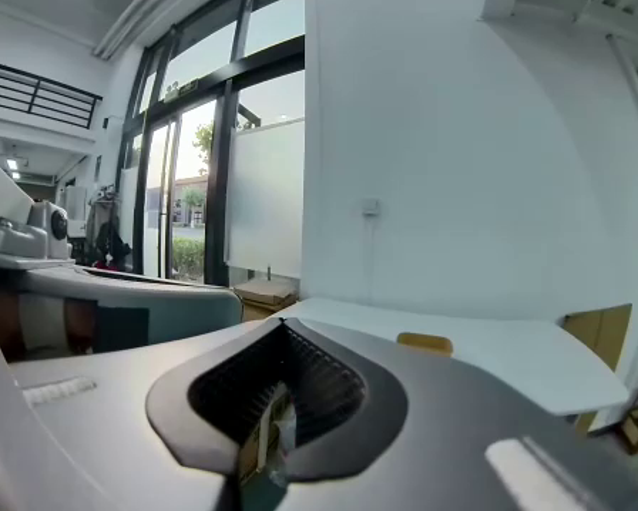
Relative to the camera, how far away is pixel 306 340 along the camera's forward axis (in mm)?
94

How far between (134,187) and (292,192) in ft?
8.59

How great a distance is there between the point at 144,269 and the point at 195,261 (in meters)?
1.14

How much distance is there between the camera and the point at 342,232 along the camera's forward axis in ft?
3.71

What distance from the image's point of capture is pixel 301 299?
1239 millimetres

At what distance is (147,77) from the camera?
217.7 centimetres

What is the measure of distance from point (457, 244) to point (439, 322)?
0.36m

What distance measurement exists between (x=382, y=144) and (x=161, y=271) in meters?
2.56

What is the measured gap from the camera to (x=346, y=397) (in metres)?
0.07

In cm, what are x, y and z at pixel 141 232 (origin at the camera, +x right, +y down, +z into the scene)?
(-237.9, -22.4, 233.4)

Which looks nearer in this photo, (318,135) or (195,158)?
(318,135)

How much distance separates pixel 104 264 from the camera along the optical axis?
1990mm

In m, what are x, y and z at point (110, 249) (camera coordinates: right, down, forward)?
(-2.586, 0.043, 1.991)

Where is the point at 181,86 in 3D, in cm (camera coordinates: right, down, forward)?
(-159.5, -196.1, 172.5)

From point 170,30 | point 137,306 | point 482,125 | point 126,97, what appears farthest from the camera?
point 126,97

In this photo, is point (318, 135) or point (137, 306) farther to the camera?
point (318, 135)

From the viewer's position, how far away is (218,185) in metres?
1.70

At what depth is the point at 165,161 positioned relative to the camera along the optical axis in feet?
6.52

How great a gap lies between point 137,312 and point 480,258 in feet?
3.90

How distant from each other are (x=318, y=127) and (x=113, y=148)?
3.80m

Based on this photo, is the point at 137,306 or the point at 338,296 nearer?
the point at 137,306

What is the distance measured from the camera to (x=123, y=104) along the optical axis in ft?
7.34

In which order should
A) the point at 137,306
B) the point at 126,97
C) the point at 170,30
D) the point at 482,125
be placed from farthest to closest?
the point at 126,97
the point at 170,30
the point at 482,125
the point at 137,306
